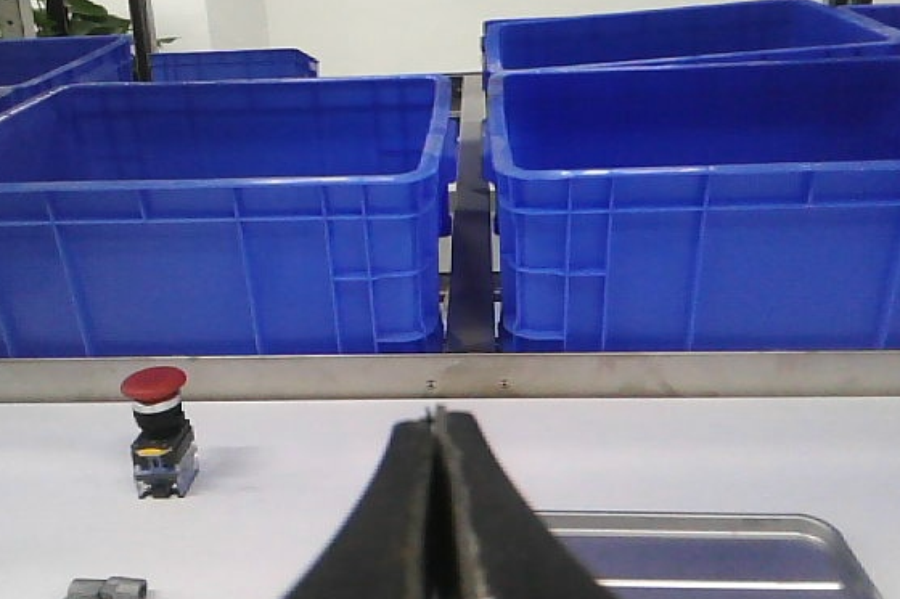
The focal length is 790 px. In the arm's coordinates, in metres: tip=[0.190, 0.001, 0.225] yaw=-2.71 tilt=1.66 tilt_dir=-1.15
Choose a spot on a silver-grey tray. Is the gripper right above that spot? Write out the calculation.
Silver-grey tray: at (741, 590)
Going straight down, the gripper lands: below the picture
Gap right in the picture ≈ 0.137 m
Gap up in the picture ≈ 0.235 m
Picture right, in the arm's axes = (cos(yaw), sin(yaw)) = (cos(-2.71), sin(-2.71)) = (-0.908, -0.418)
Picture up, in the arm's axes = (-sin(yaw), cos(yaw)) = (0.418, -0.908)
Move = gap right * picture right + gap up * picture up = 0.137 * (-0.908, -0.418) + 0.235 * (0.418, -0.908) = (-0.026, -0.271) m
Goal = tip + move = (0.190, 0.001) + (-0.026, -0.271) = (0.164, -0.270) m
Distance to move = sqrt((-0.026)^2 + (-0.271)^2) = 0.272 m
Lined up (within 0.02 m)? 0.272 >= 0.02, so no
